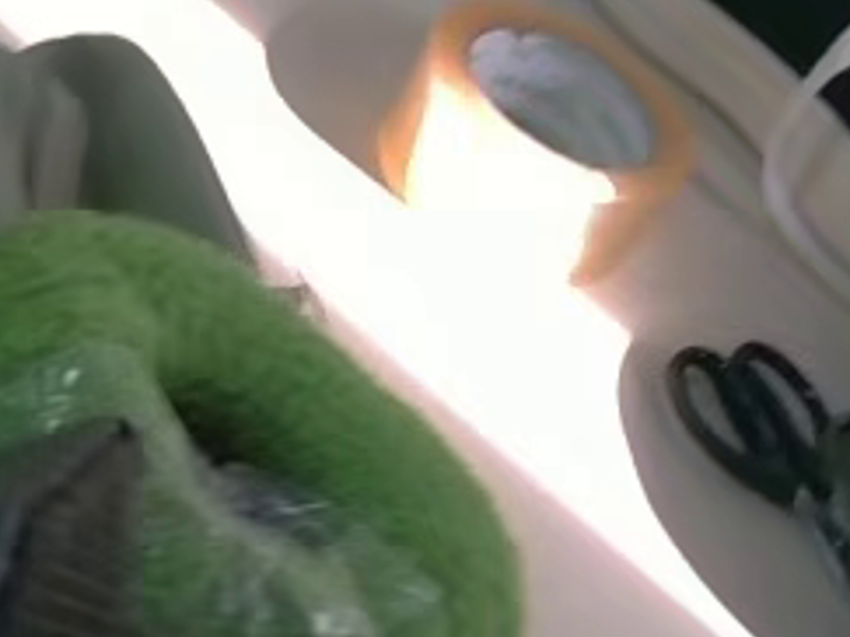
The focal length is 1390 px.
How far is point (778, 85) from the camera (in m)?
0.547
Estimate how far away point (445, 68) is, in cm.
45.2
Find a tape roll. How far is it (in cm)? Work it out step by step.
Pixel: (564, 159)
Edge pixels: (413, 72), (668, 196)
Span in pixels = √((668 - 413)² + (196 - 72)²) = 284 px
Physical span ≈ 9.3 cm
Depth = focal length × physical span / span in pixels = 1390 × 9.3 / 284 = 45.5 cm
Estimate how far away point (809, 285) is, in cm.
53.2
